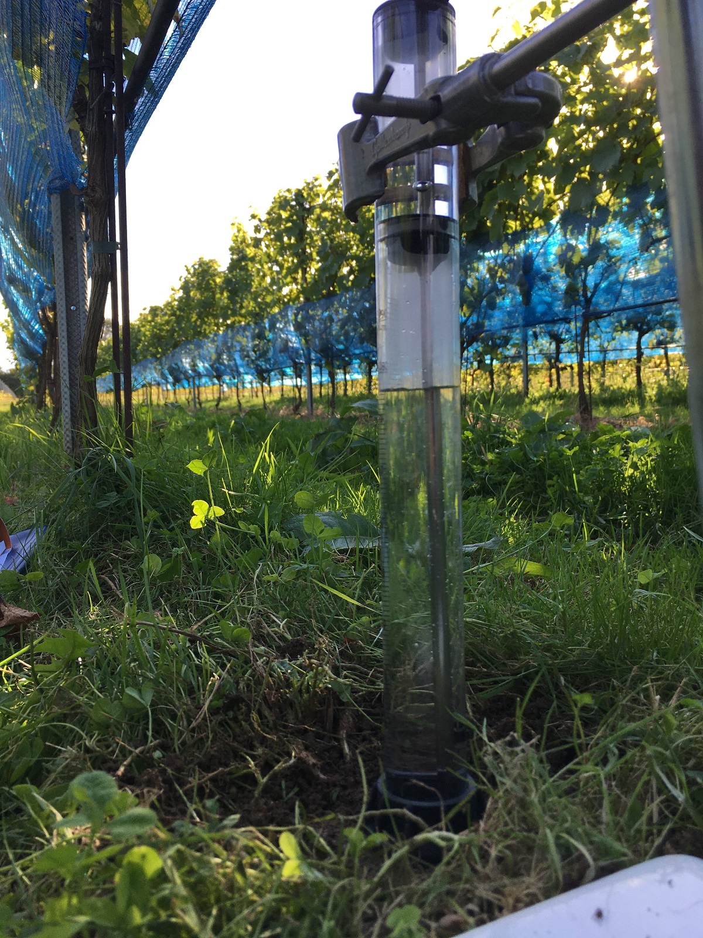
1. In this picture, how far from the camera is the perforated metal post located at [68, 302]? Measure in m. Roughly is fine. Just the number.
2.4
